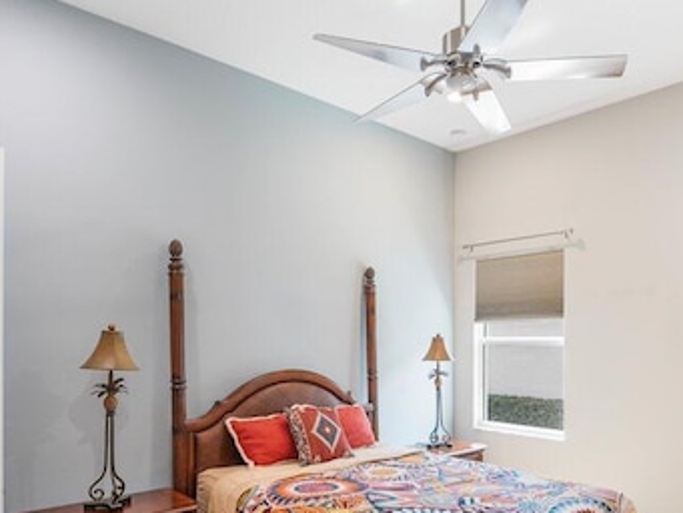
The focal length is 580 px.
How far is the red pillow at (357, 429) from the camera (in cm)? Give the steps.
Opposite edges: (348, 404), (364, 448)
Physical span: about 31.3 cm
Span in pixels = sqrt((364 - 348)^2 + (448 - 404)^2) = 47 px
Distance = focal length * physical span / span in pixels = 580 * 31.3 / 47 = 386.3 cm
